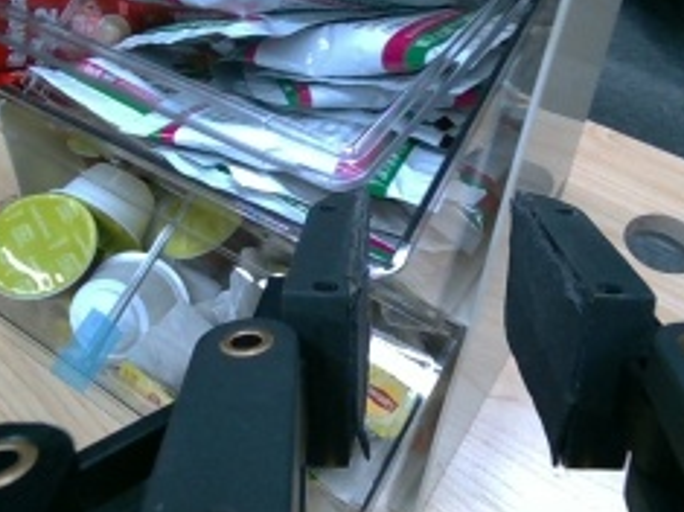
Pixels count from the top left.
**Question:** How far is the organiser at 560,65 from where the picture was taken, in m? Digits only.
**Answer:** 0.164

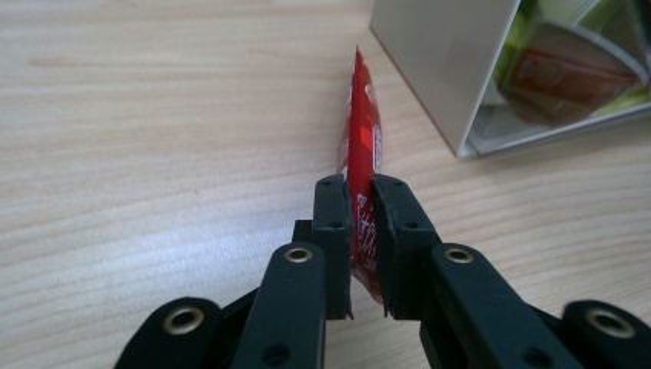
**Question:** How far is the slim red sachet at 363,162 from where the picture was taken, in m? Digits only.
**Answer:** 0.109

